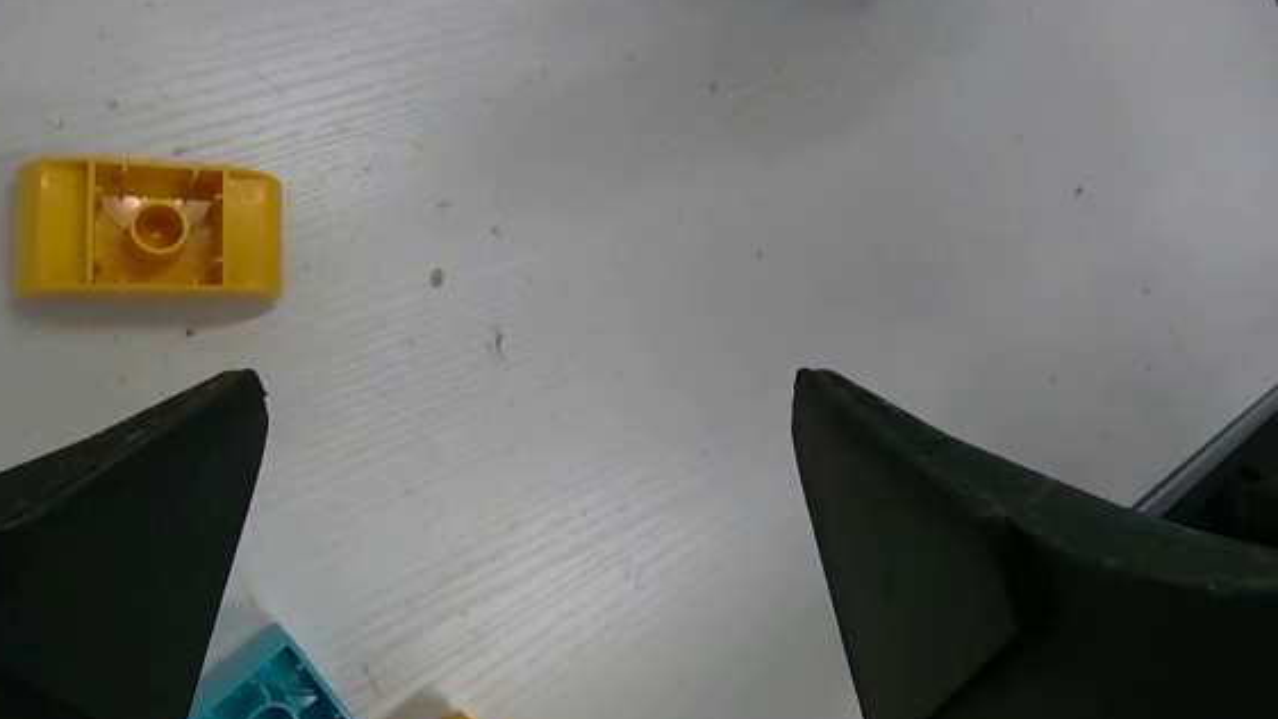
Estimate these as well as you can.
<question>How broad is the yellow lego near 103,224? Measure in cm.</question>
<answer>Maybe 3.3 centimeters.</answer>
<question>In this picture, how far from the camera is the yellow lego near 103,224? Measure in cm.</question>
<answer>Roughly 21.2 centimeters.</answer>
